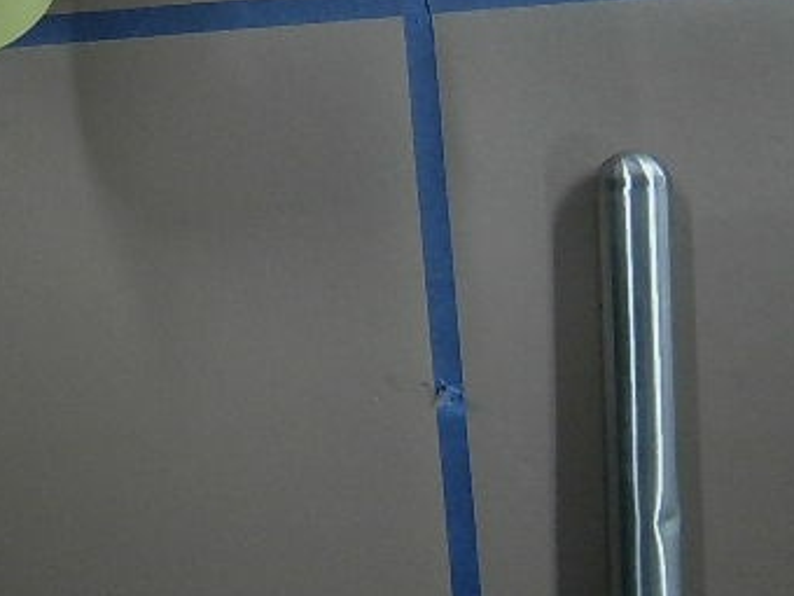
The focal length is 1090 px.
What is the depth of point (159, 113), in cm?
35.9
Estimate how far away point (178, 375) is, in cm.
36.0
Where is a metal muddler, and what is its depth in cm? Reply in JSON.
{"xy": [645, 573], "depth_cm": 34.9}
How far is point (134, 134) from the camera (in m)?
0.359
